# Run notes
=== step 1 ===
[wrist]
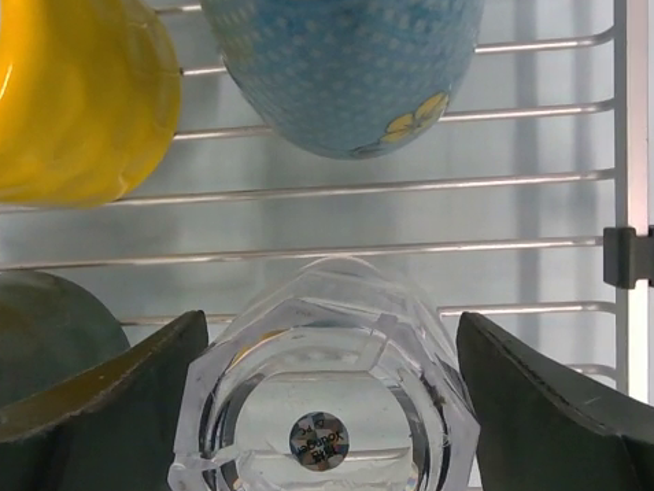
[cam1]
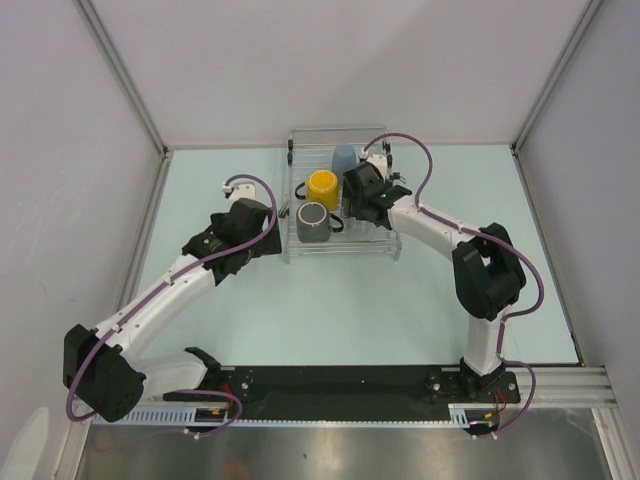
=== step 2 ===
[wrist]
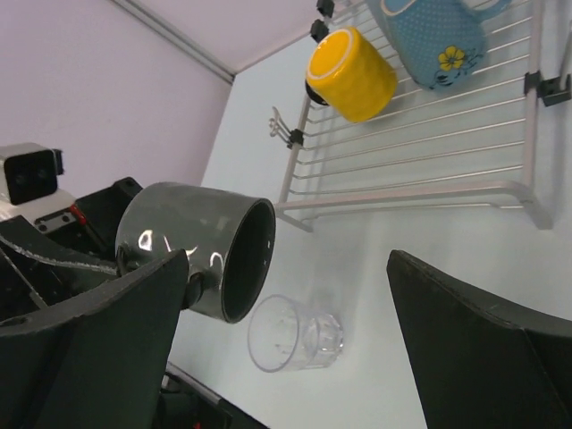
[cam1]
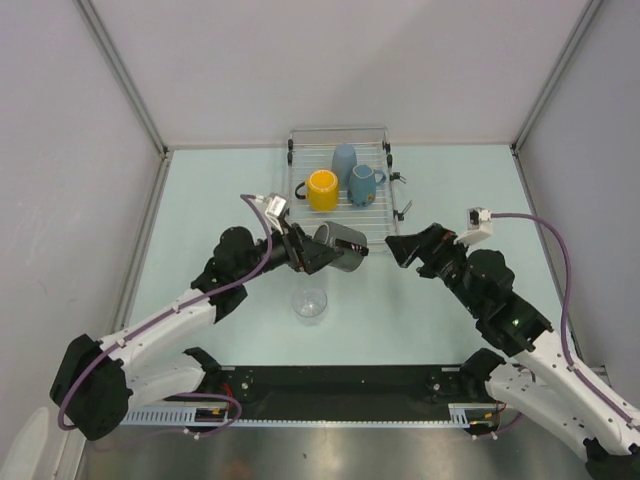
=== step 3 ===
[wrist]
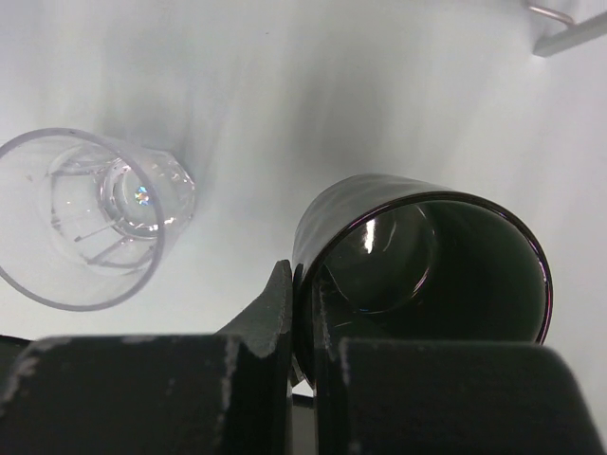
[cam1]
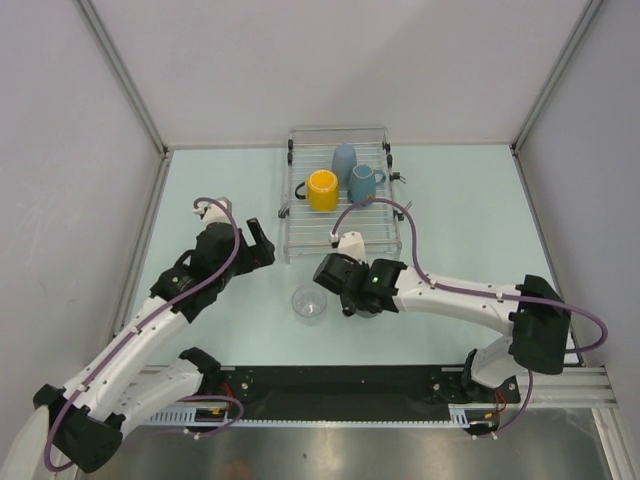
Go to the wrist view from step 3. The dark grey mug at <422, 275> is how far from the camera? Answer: I'd say 20.1 centimeters.
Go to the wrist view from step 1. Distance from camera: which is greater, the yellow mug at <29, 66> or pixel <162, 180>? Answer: It would be pixel <162, 180>.
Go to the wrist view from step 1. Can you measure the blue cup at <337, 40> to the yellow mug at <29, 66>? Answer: I'd say 7.2 centimeters.
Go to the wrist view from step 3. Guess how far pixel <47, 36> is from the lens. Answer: I'd say 22.5 centimeters.
